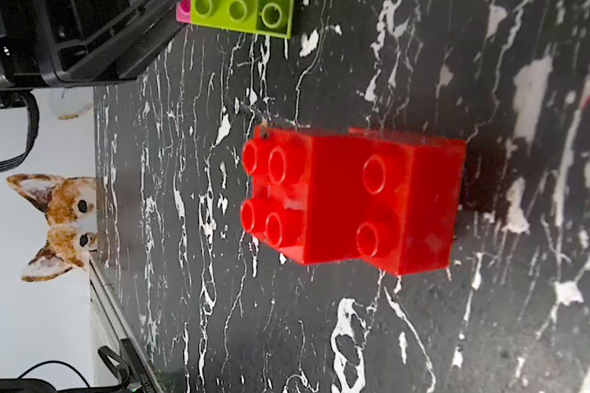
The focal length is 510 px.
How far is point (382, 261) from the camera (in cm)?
13.5
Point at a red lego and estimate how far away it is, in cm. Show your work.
Position in the image: (358, 193)
Edge pixels: (252, 187), (456, 210)
Size in pixels = sqrt((456 - 252)**2 + (210 - 187)**2) = 205 px
True size ~ 5.8 cm
Distance from the camera = focal length * true size / size in pixels = 510 * 5.8 / 205 = 14.4 cm
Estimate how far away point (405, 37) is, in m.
0.17
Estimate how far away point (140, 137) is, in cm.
46.1
